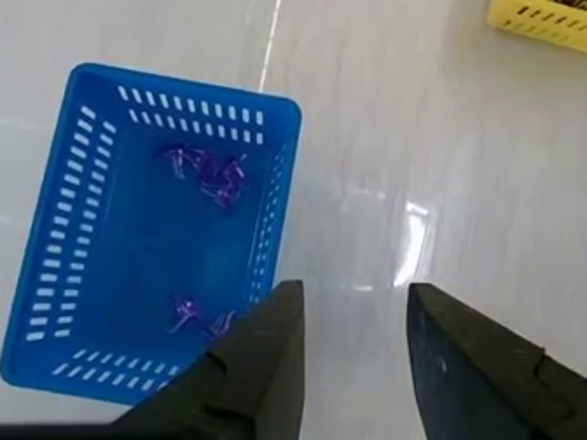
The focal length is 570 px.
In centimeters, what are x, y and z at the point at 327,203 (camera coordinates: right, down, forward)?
(2.0, -1.0, 32.5)

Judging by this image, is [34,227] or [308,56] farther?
[308,56]

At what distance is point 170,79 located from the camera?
27.2 centimetres

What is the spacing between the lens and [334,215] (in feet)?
1.064

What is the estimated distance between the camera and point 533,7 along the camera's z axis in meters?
0.289

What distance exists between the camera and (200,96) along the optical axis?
277 millimetres

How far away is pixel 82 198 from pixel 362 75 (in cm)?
17.2

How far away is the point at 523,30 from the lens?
1.079 ft

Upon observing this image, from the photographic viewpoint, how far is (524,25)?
0.319m

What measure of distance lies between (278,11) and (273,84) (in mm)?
46

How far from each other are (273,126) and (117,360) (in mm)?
146

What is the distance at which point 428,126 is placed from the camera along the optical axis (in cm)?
33.1

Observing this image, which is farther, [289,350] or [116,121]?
[116,121]

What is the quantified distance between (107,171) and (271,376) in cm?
27.0

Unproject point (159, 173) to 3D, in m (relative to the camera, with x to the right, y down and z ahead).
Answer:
(-0.075, -0.026, 0.321)

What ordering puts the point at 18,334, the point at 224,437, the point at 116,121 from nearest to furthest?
the point at 224,437
the point at 18,334
the point at 116,121

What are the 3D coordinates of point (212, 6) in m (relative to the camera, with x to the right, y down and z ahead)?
(-0.049, -0.128, 0.337)

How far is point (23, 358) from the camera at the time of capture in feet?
0.862

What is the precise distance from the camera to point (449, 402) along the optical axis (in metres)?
0.083

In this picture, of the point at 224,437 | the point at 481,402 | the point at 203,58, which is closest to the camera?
the point at 224,437
